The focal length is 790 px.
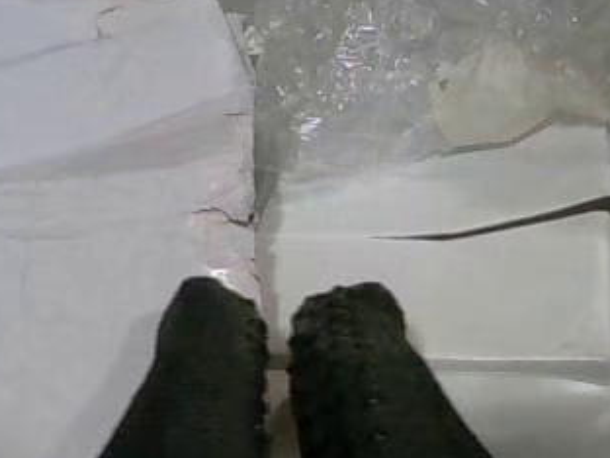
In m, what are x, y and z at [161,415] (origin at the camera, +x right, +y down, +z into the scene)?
(-0.013, 0.017, 0.070)

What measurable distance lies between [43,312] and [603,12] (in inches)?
3.98

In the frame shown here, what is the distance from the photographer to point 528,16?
141 millimetres

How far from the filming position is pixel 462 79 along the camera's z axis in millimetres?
144

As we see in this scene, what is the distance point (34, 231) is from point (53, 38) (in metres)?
0.075

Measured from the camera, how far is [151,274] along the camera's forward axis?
12.1 centimetres

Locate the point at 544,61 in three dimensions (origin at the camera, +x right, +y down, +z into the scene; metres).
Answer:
(0.040, -0.028, 0.140)

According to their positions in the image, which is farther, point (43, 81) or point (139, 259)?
point (43, 81)

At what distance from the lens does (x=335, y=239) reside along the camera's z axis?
0.439 ft

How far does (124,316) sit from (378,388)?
0.181 ft

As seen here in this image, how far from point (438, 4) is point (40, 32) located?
100mm

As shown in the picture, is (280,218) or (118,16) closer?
(280,218)

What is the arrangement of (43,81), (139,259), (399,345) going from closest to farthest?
(399,345)
(139,259)
(43,81)

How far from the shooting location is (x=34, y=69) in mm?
183

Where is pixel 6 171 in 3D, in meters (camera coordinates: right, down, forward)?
(-0.062, -0.012, 0.158)

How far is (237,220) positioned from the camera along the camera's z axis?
0.127 metres

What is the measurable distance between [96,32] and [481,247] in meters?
0.112

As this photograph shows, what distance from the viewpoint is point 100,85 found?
0.176 meters

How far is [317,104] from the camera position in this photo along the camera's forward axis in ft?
0.490

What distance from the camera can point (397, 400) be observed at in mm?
72

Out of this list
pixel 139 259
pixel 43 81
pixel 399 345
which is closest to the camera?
pixel 399 345

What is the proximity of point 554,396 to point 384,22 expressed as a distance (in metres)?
0.076

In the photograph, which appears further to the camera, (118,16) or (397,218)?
(118,16)
